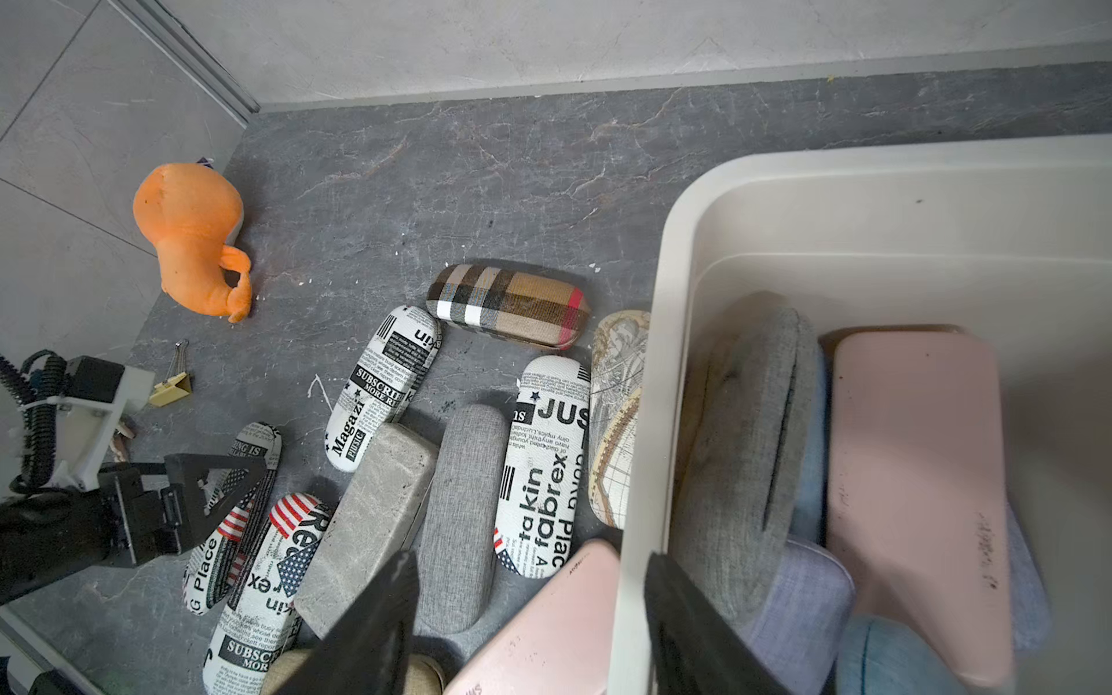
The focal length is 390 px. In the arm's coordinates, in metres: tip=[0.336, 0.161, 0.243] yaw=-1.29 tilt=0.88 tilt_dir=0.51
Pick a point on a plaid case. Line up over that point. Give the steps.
Plaid case: pixel (519, 307)
Spot straight below the gripper: (617, 536)
Error right in the picture ≈ -0.070 m
Error up in the picture ≈ 0.172 m
Picture right, in the arm's axes = (cos(yaw), sin(yaw)) = (cos(-1.29), sin(-1.29)) = (0.277, -0.961)
Picture up, in the arm's axes = (-sin(yaw), cos(yaw)) = (0.961, 0.277)
Move = error right × picture right + error up × picture up = -0.070 × (0.277, -0.961) + 0.172 × (0.961, 0.277) = (0.146, 0.115) m
New position = tip + move = (0.336, 0.161) + (0.146, 0.115) = (0.482, 0.276) m
Distance to move = √(0.146² + 0.115²) = 0.186 m
Already lined up (within 0.02 m)? 0.186 ≥ 0.02, so no
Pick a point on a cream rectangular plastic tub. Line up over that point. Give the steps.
Cream rectangular plastic tub: pixel (959, 233)
Spot straight below the gripper: (617, 536)
Error right in the picture ≈ 0.170 m
Error up in the picture ≈ 0.122 m
Picture right, in the arm's axes = (cos(yaw), sin(yaw)) = (cos(-1.29), sin(-1.29)) = (0.277, -0.961)
Picture up, in the arm's axes = (-sin(yaw), cos(yaw)) = (0.961, 0.277)
Move = error right × picture right + error up × picture up = 0.170 × (0.277, -0.961) + 0.122 × (0.961, 0.277) = (0.164, -0.130) m
New position = tip + move = (0.336, 0.161) + (0.164, -0.130) = (0.500, 0.031) m
Distance to move = √(0.164² + (-0.130)²) = 0.209 m
Already lined up (within 0.02 m)? 0.209 ≥ 0.02, so no
